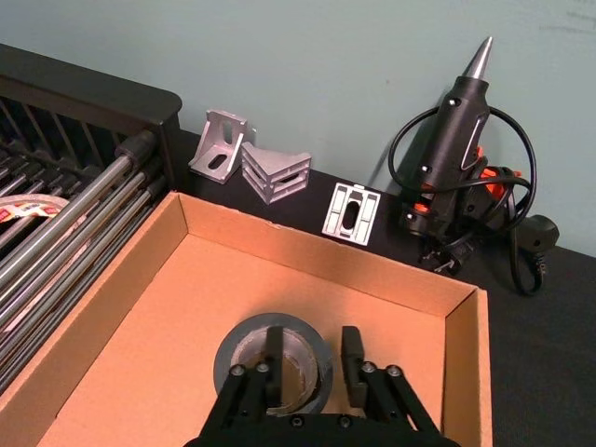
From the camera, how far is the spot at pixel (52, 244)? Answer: about 16 cm
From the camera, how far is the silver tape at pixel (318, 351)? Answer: about 19 cm
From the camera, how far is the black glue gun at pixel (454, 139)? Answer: about 22 cm
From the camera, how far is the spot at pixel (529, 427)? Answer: about 20 cm
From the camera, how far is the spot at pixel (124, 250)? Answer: about 20 cm
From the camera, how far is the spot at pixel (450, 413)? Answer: about 19 cm
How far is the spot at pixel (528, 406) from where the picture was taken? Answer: about 21 cm
